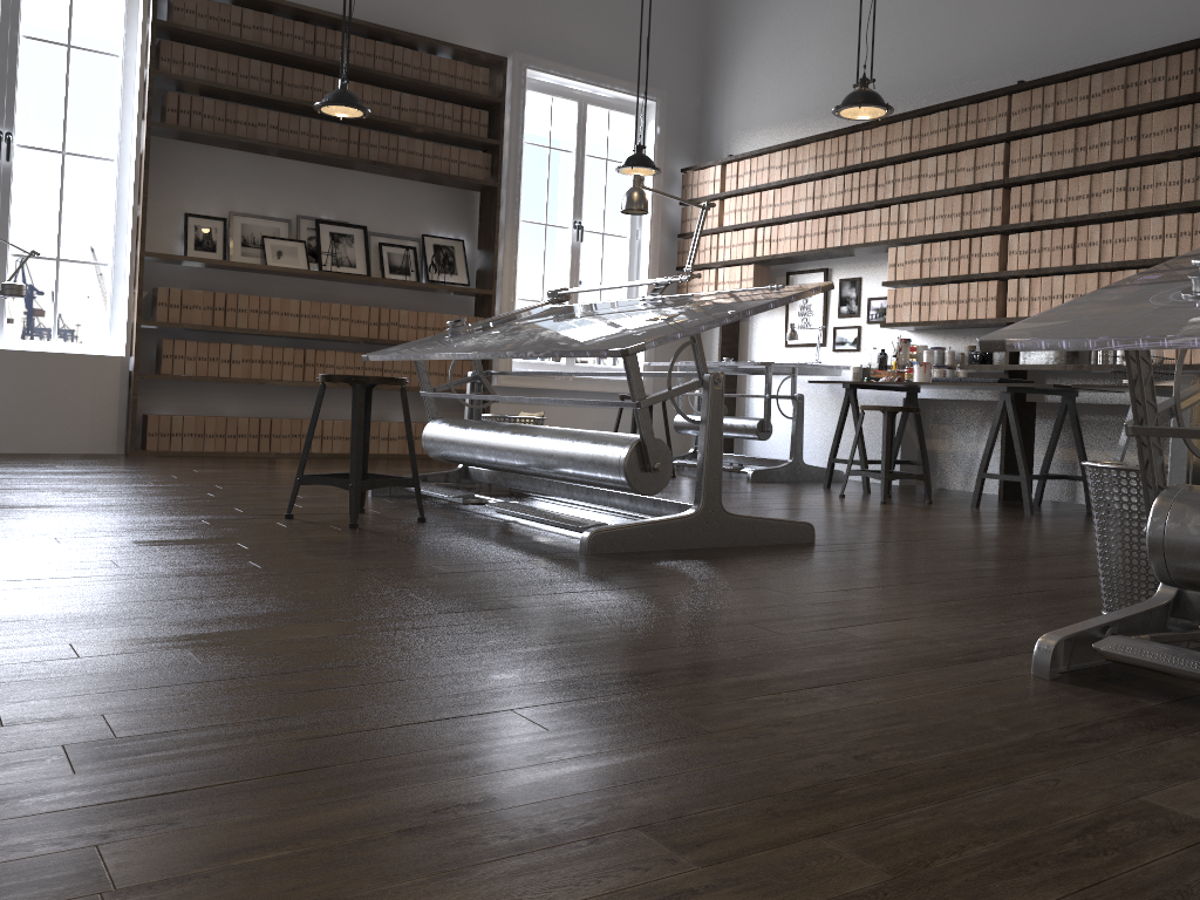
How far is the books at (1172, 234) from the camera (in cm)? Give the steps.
Opposite edges: (1172, 214), (1169, 257)
Physical size ≈ 21.9 cm
Apparent size = √((1172 - 1169)² + (257 - 214)²) = 43 px
Focal length ≈ 1040 px
Distance = focal length · physical size / apparent size = 1040 · 21.9 / 43 = 529.7 cm
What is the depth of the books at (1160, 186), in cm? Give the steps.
Opposite edges: (1160, 163), (1159, 205)
Physical size ≈ 22.0 cm
Apparent size = √((1160 - 1159)² + (205 - 163)²) = 42 px
Distance = focal length · physical size / apparent size = 1040 · 22.0 / 42 = 544.8 cm
